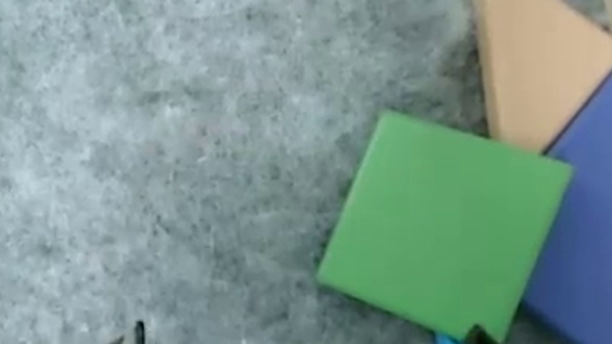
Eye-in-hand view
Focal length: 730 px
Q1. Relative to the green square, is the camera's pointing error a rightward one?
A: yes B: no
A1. B

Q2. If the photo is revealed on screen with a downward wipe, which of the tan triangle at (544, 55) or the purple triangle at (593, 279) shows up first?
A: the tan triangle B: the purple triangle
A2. A

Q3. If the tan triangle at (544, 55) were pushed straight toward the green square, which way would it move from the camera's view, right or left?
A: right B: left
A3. B

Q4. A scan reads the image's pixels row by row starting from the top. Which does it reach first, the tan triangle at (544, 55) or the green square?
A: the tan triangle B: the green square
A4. A

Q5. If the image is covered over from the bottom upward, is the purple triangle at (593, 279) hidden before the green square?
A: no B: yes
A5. B

